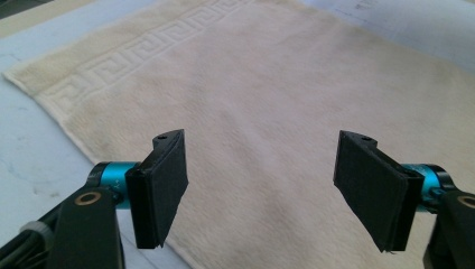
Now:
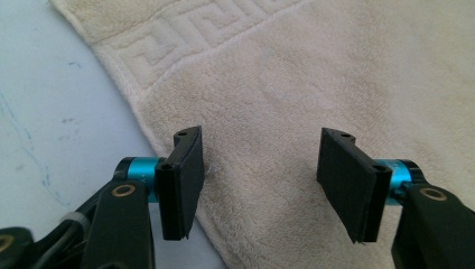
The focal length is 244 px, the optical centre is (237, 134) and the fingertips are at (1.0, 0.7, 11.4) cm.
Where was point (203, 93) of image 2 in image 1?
[101, 109]
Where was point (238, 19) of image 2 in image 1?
[125, 66]
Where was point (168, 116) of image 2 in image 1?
[81, 124]
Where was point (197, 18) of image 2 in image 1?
[99, 70]
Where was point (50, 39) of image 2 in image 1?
[5, 97]
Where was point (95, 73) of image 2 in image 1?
[36, 111]
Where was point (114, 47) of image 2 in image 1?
[47, 95]
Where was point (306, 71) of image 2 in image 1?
[163, 87]
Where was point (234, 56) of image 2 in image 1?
[121, 87]
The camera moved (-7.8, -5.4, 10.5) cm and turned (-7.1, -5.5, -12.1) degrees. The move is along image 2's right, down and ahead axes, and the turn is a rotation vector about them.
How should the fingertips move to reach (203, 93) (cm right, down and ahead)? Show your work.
In image 1: (101, 109)
Lens distortion: small
With the camera's turn undone = (101, 109) rotated by (7.1, 5.5, 12.1) degrees = (138, 55)
Disparity in x = 138 - 203 = -65 px
Pixels from centre = 138 - 237 = -99 px
Depth = (focal length · move right - pixels from centre · move ahead) / disparity = (244 · (-7.8) - (-99) · 10.5) / (-65) = (-1903.2 - (-1039.5)) / (-65) = -863.7 / (-65) = 13.3 cm
Right of the camera = (x - centre x) · depth / focal length = (203 - 237) · 13.3 / 244 = -1.9 cm
Down from the camera = (y - centre y) · depth / focal length = (93 - 134) · 13.3 / 244 = -2.2 cm
From the fingertips = (right, down, depth) - fingertips = (-1.9, -2.2, 13.3) - (1.0, 0.7, 11.4) = (-2.9, -2.9, 1.9) cm
Would closing now pinch that exact spot? no
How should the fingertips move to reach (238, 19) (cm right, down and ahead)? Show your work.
In image 1: (125, 66)
Lens distortion: small
With the camera's turn undone = (125, 66) rotated by (7.1, 5.5, 12.1) degrees = (167, 15)
Disparity in x = 167 - 238 = -71 px
Pixels from centre = 167 - 237 = -70 px
Depth = (focal length · move right - pixels from centre · move ahead) / disparity = (244 · (-7.8) - (-70) · 10.5) / (-71) = (-1903.2 - (-735)) / (-71) = -1168.2 / (-71) = 16.5 cm
Right of the camera = (x - centre x) · depth / focal length = (238 - 237) · 16.5 / 244 = 0.1 cm
Down from the camera = (y - centre y) · depth / focal length = (19 - 134) · 16.5 / 244 = -7.8 cm
From the fingertips = (right, down, depth) - fingertips = (0.1, -7.8, 16.5) - (1.0, 0.7, 11.4) = (-0.9, -8.5, 5.1) cm
Would closing now pinch that exact spot? no
